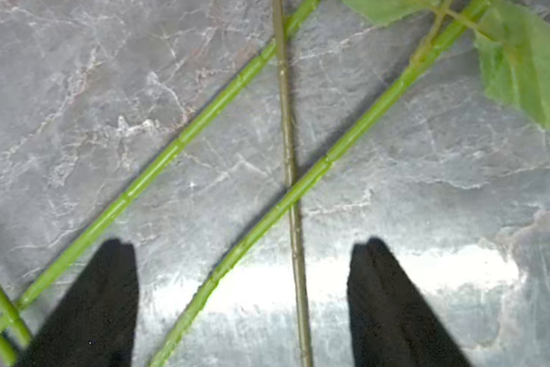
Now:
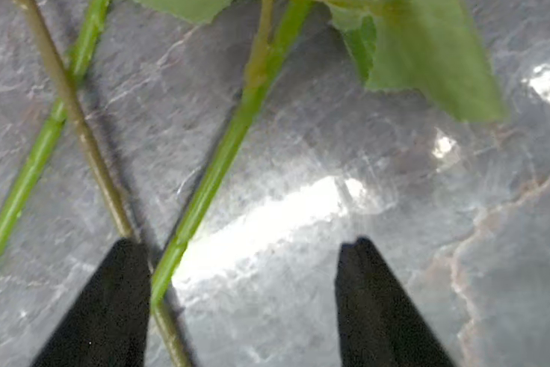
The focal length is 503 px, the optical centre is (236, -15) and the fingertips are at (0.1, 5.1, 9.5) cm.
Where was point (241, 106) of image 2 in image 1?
[393, 85]
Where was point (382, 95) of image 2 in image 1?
[491, 105]
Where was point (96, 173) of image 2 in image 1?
[279, 103]
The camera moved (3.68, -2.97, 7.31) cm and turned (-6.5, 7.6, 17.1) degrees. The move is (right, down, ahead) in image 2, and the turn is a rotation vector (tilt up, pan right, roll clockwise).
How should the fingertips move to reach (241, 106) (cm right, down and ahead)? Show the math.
Match in image 1: (393, 85)
Lens distortion: small
Without the rotation = (393, 85) rotated by (6.5, -7.6, -17.1) degrees = (335, -13)
Shift in y = -13 - 106 = -119 px
Pixels from centre = -13 - (-15) = 2 px
Depth = (focal length × move down - pixels from centre × move ahead) / shift = (503 × (-2.97) - 2 × 7.31) / (-119) = (-1493.91 - 14.62) / (-119) = -1508.53 / (-119) = 12.7 cm
Right of the camera ≈ 0.1 cm
Down from the camera ≈ 2.8 cm
Offset = (right, down, depth) - fingertips = (0.1, 2.8, 12.7) - (0.1, 5.1, 9.5) = (0.0, -2.3, 3.2) cm
Would the fingertips close on that exact spot? no
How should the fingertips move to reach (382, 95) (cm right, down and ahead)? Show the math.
Match in image 1: (491, 105)
Lens distortion: small
Without the rotation = (491, 105) rotated by (6.5, -7.6, -17.1) degrees = (424, -23)
Shift in y = -23 - 95 = -118 px
Pixels from centre = -23 - (-15) = -8 px
Depth = (focal length × move down - pixels from centre × move ahead) / shift = (503 × (-2.97) - (-8) × 7.31) / (-118) = (-1493.91 - (-58.48)) / (-118) = -1435.43 / (-118) = 12.2 cm
Right of the camera = (x - centre x) × depth / focal length = (382 - 236) × 12.2 / 503 = 3.5 cm
Down from the camera = (y - centre y) × depth / focal length = (95 - (-15)) × 12.2 / 503 = 2.7 cm
Offset = (right, down, depth) - fingertips = (3.5, 2.7, 12.2) - (0.1, 5.1, 9.5) = (3.4, -2.4, 2.7) cm
Would the fingertips close on that exact spot? no
